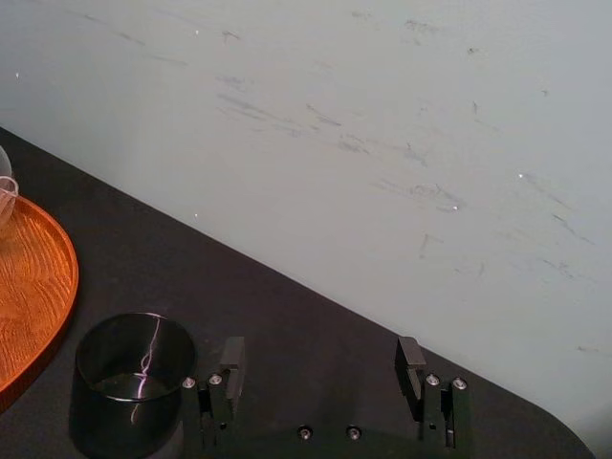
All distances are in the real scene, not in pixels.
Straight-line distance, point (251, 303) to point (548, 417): 13 inches.
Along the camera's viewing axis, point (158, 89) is 16 inches out.
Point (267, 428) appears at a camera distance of 10 inches.
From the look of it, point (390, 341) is 16 inches from the camera.
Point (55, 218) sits 15 inches from the camera.
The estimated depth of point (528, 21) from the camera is 12 inches.
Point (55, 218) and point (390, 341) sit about 14 inches from each other.
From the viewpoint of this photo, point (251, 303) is 15 inches away.
